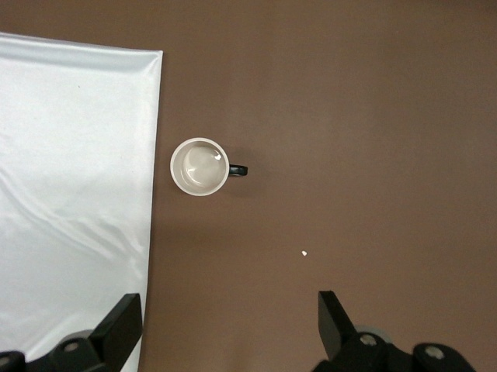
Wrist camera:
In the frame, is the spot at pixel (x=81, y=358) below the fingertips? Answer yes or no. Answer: Yes
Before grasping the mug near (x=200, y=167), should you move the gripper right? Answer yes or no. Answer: No
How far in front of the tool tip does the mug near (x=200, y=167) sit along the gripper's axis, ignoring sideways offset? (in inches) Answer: 16.0 in
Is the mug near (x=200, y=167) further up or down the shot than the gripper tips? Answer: Up
